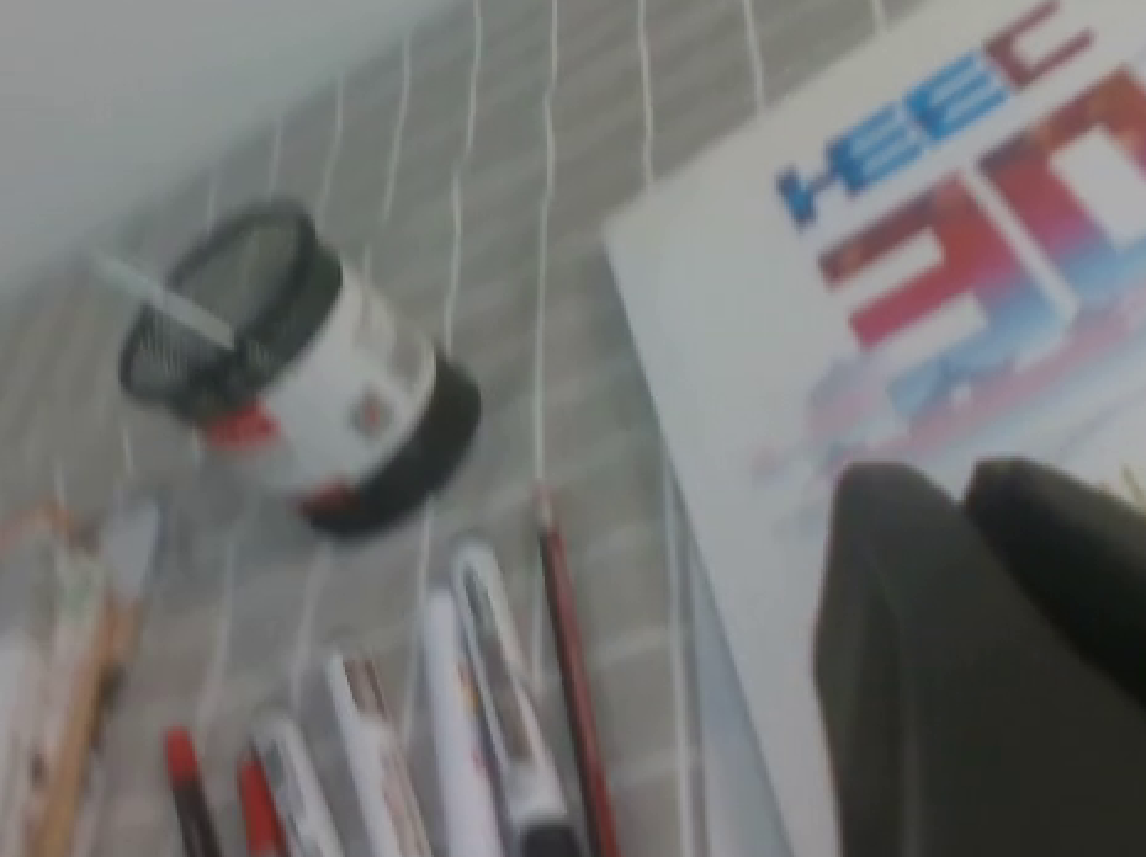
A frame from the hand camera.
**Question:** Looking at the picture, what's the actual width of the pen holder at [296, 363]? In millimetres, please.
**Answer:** approximately 79 mm

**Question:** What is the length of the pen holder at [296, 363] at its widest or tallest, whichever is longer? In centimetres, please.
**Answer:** approximately 12.4 cm

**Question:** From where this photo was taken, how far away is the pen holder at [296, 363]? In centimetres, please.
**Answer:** approximately 49.3 cm

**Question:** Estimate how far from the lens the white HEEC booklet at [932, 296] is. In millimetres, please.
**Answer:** approximately 394 mm

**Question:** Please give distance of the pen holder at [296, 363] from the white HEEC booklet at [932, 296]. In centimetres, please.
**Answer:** approximately 20.0 cm

